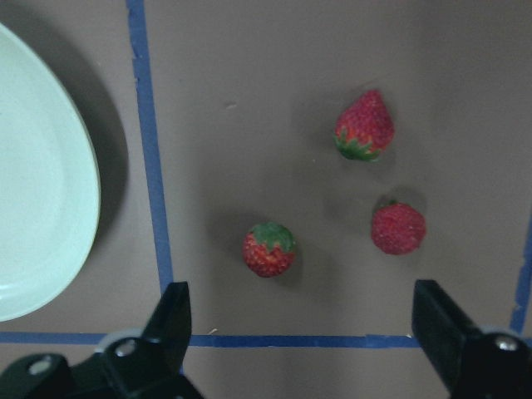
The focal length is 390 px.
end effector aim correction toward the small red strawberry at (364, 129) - 1.4 in right; 2.5 in up
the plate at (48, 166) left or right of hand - Left
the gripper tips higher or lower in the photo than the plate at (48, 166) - Lower
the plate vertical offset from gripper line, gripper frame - 1.6 in up
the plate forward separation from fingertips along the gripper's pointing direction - 3.1 in
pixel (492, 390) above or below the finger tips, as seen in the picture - Below
